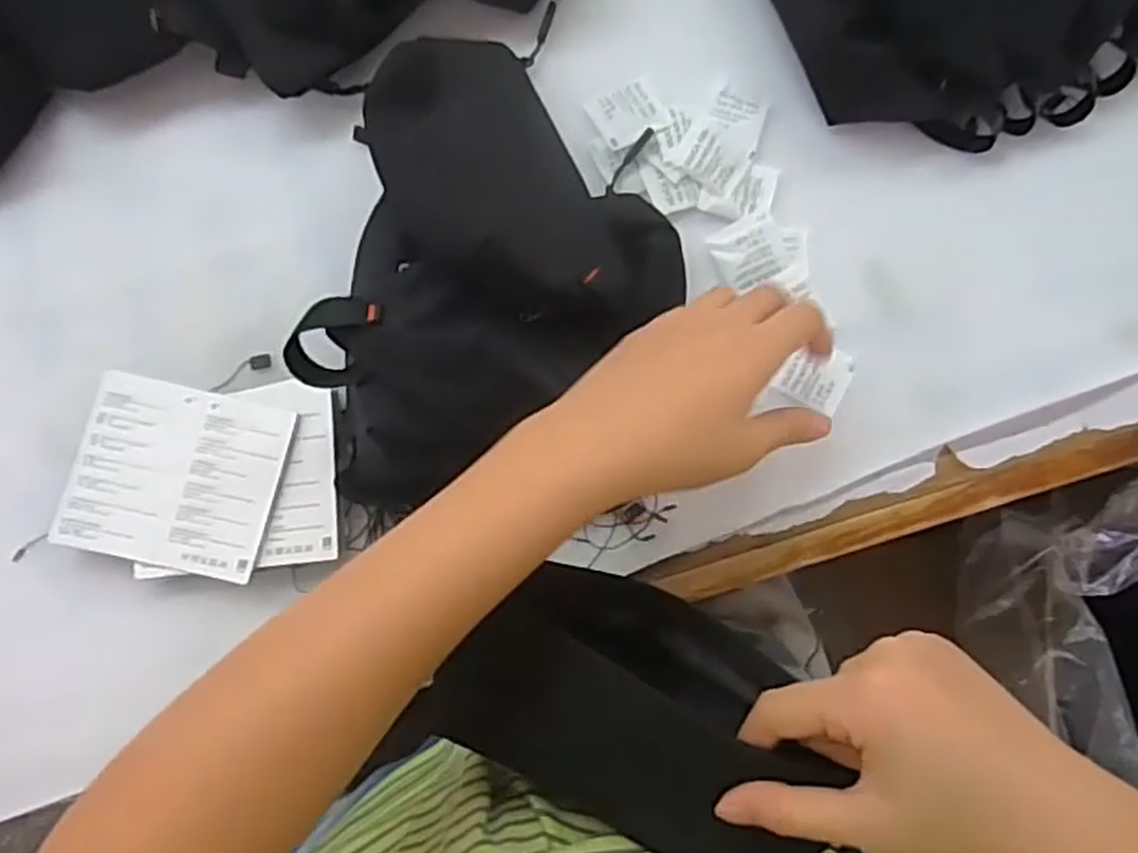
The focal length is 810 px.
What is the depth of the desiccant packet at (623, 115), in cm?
46.9
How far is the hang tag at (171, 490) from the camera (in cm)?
40.9
